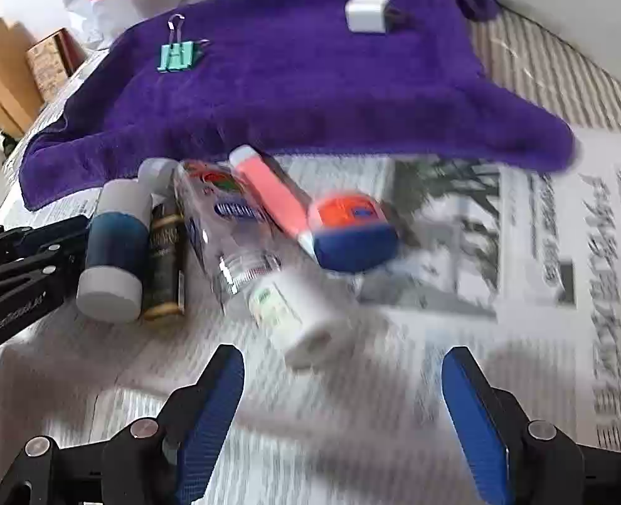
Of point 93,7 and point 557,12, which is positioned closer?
point 557,12

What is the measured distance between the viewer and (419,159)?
19.3 cm

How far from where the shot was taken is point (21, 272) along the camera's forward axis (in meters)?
0.154

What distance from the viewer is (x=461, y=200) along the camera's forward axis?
0.573ft

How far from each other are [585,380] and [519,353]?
3.1cm

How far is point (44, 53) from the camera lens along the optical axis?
0.624 metres

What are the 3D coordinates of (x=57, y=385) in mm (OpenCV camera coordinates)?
(-141, 72, 171)

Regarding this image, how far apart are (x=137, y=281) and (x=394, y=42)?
0.235m

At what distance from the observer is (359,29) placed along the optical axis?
26.2cm

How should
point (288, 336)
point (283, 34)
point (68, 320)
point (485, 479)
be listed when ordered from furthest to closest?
point (283, 34) > point (68, 320) > point (288, 336) > point (485, 479)

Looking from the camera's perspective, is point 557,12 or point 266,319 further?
point 557,12

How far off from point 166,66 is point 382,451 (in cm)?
34.3

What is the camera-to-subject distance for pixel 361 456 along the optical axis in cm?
12.4

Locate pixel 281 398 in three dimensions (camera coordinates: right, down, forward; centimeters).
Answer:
(-1.2, 5.8, 14.7)

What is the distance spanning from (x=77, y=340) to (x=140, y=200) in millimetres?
87

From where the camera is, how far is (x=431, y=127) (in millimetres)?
175

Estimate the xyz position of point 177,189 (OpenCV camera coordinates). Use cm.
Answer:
(-6.7, -3.2, 18.5)

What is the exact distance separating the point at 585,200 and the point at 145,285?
0.224m

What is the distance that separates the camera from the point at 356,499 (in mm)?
116

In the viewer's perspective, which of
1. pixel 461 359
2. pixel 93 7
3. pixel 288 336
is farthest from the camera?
pixel 93 7

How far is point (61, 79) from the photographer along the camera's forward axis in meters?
0.667

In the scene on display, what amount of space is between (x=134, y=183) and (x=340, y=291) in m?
0.134

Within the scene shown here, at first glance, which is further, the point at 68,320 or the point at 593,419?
the point at 68,320
